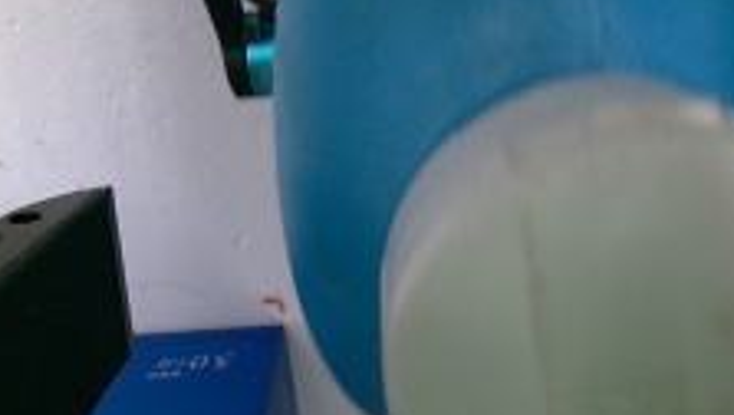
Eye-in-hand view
Estimate the distance between the camera and pixel <561, 11>. Give it in cm. Answer in JSON.

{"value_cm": 7.1}

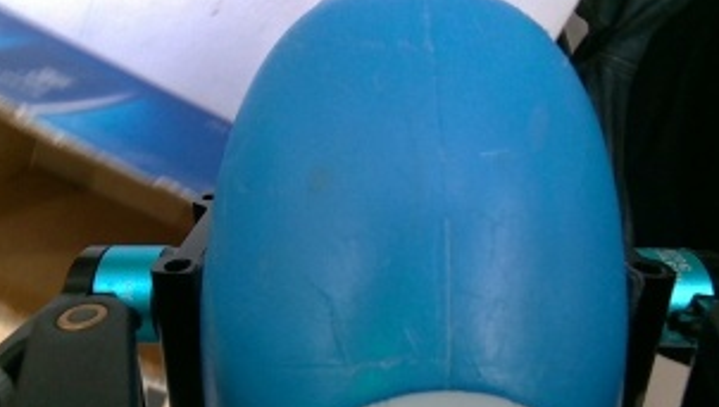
Estimate the distance between the camera and the bottle at pixel <422, 220>. Give it in cm. Answer in JSON.

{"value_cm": 6.6}

